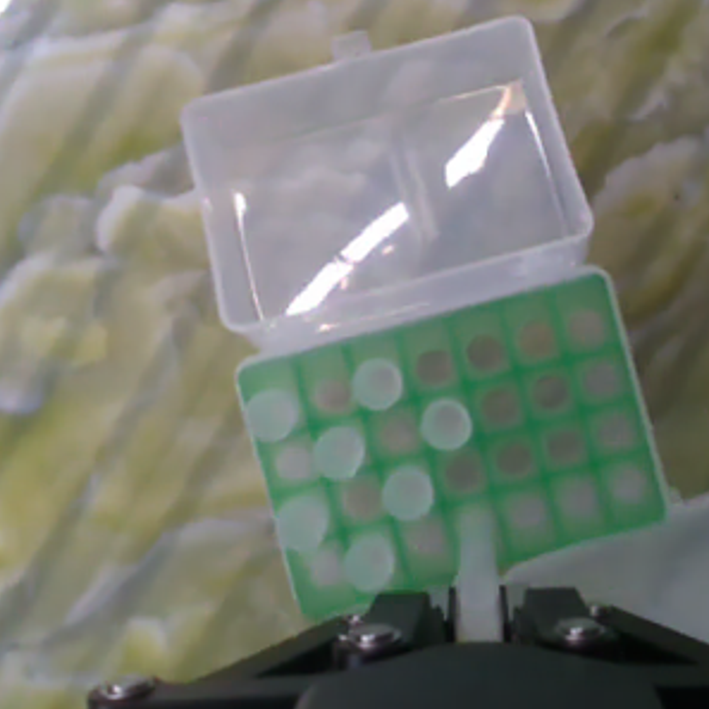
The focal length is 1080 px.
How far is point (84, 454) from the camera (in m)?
0.469
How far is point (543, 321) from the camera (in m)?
0.338
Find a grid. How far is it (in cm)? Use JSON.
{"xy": [550, 476], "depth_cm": 34.1}
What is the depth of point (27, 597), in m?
0.470
